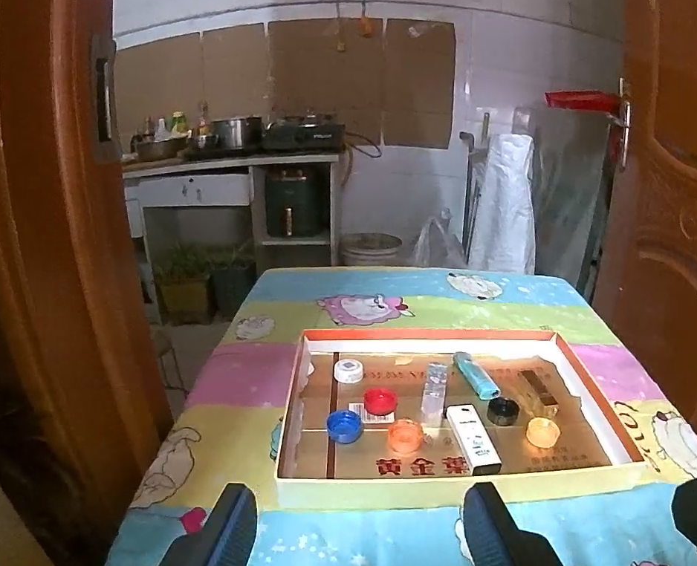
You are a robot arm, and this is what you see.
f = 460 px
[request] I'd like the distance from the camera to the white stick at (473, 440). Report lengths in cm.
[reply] About 35.3 cm.
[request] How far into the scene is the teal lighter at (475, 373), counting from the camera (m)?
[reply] About 0.447 m.
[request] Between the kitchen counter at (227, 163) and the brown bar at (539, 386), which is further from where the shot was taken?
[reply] The kitchen counter.
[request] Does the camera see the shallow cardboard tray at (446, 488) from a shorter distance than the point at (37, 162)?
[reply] No.
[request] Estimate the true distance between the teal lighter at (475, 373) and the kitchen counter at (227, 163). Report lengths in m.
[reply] About 1.495 m.
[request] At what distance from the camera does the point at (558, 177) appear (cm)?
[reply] About 165.2 cm.
